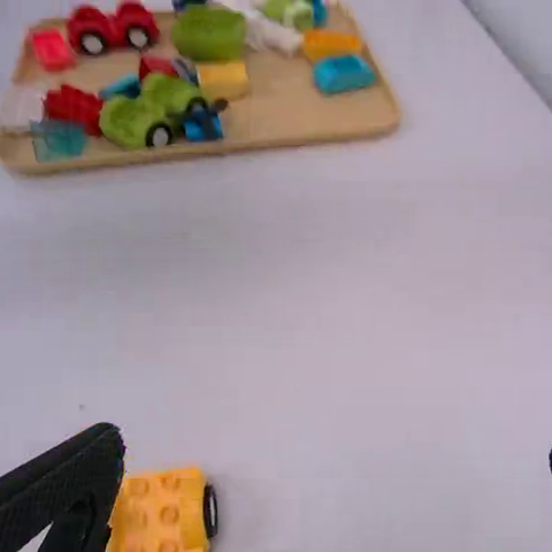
Up/down (gripper camera) from the gripper axis to the yellow block at 223,81 = up
the yellow block at 223,81 z-depth (inches) = 17.7
the yellow block at 223,81 lateral side vs the fingertips = left
